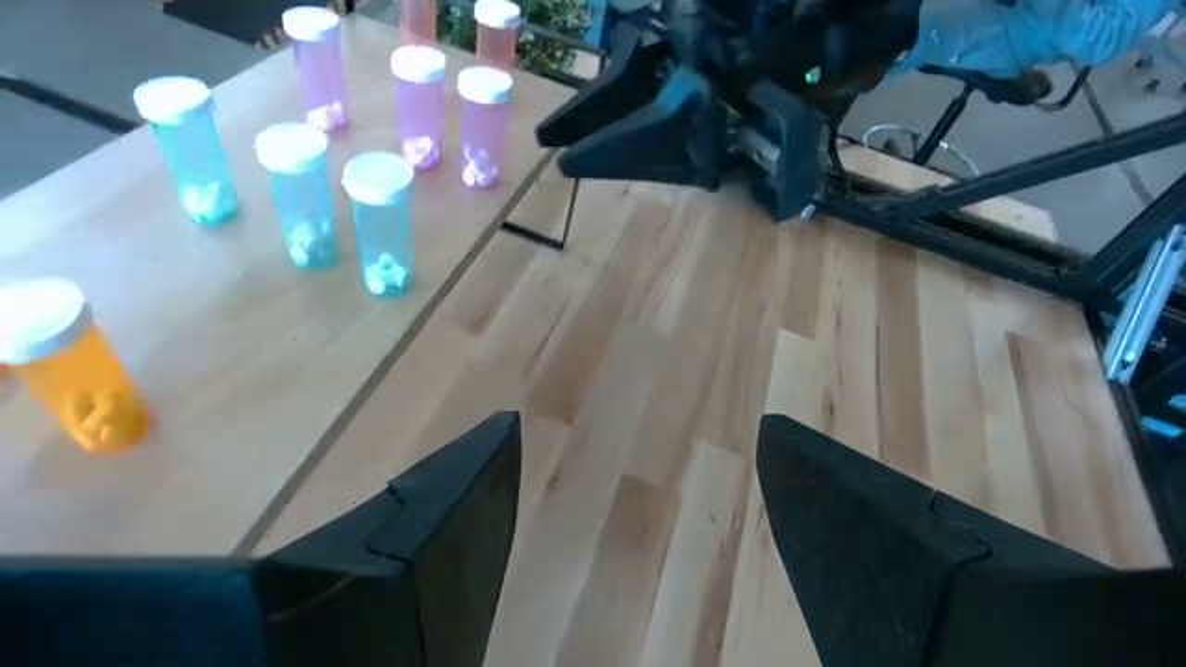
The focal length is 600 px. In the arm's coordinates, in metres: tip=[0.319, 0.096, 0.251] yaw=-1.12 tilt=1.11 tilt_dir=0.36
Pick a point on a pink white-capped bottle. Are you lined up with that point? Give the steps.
Pink white-capped bottle: pixel (417, 62)
Spot straight below the gripper: below the image
Offset right in the image ≈ -0.095 m
Offset up in the image ≈ 0.251 m
Image right, in the arm's axes = (cos(yaw), sin(yaw)) = (cos(-1.12), sin(-1.12)) = (0.436, -0.900)
Image up, in the arm's axes = (-sin(yaw), cos(yaw)) = (0.900, 0.436)
Move = offset right × image right + offset up × image up = -0.095 × (0.436, -0.900) + 0.251 × (0.900, 0.436) = (0.184, 0.195) m
Target = tip + move = (0.319, 0.096) + (0.184, 0.195) = (0.503, 0.291) m
Length of the move = √(0.184² + 0.195²) = 0.268 m
Lined up (within 0.02 m)? 0.268 ≥ 0.02, so no
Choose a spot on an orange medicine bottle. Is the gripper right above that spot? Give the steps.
Orange medicine bottle: pixel (56, 351)
Spot straight below the gripper: below the image
Offset right in the image ≈ -0.158 m
Offset up in the image ≈ 0.053 m
Image right, in the arm's axes = (cos(yaw), sin(yaw)) = (cos(-1.12), sin(-1.12)) = (0.436, -0.900)
Image up, in the arm's axes = (-sin(yaw), cos(yaw)) = (0.900, 0.436)
Move = offset right × image right + offset up × image up = -0.158 × (0.436, -0.900) + 0.053 × (0.900, 0.436) = (-0.021, 0.165) m
Target = tip + move = (0.319, 0.096) + (-0.021, 0.165) = (0.298, 0.261) m
Length of the move = √((-0.021)² + 0.165²) = 0.166 m
Lined up (within 0.02 m)? 0.166 ≥ 0.02, so no
